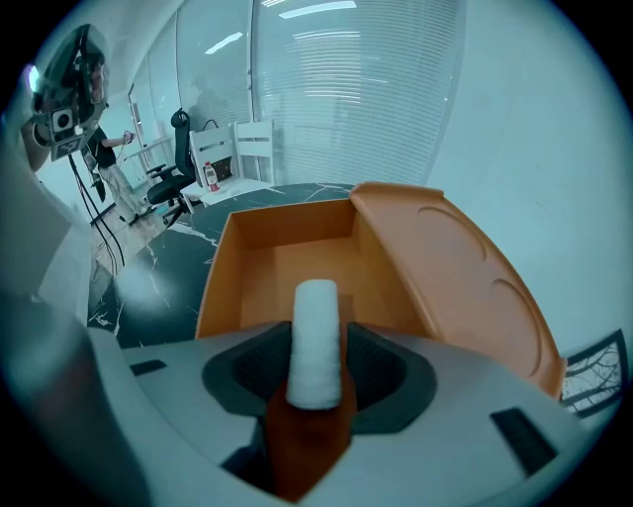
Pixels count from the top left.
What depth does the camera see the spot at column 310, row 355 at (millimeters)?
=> 83 mm.
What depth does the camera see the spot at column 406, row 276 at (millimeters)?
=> 82 mm.
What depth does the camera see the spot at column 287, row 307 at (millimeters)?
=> 126 mm.
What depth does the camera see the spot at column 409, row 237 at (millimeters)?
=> 106 mm.
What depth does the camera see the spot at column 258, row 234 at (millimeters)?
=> 155 mm.
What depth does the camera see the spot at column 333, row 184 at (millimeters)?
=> 329 mm.
